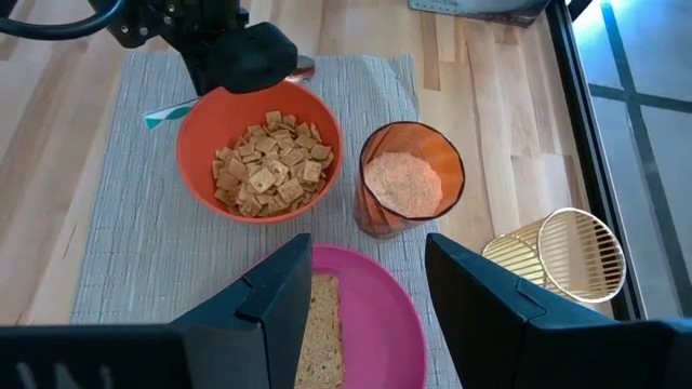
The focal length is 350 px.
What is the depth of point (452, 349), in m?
0.09
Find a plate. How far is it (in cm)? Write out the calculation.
Location: (383, 340)
Edges: (341, 323), (413, 306)
Span in pixels = √((413 - 341)² + (323 - 306)²) = 74 px
Actual span ≈ 7.0 cm
Distance from the camera = focal length · actual span / span in pixels = 350 · 7.0 / 74 = 33.1 cm
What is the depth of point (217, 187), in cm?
34.7
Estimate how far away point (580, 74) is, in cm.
49.6
